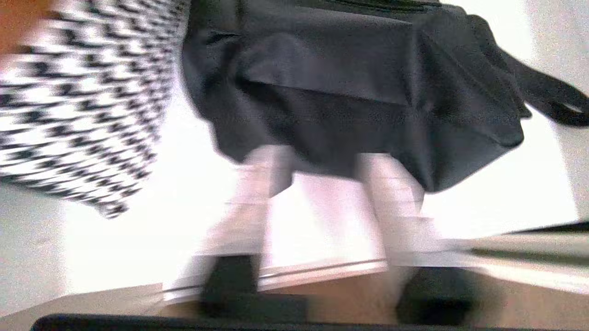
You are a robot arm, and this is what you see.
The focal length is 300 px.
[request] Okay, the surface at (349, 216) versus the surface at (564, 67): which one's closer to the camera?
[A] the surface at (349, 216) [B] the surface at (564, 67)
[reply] A
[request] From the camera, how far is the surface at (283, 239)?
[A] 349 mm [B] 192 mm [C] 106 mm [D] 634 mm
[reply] A
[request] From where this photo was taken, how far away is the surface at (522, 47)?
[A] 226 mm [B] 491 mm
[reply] B
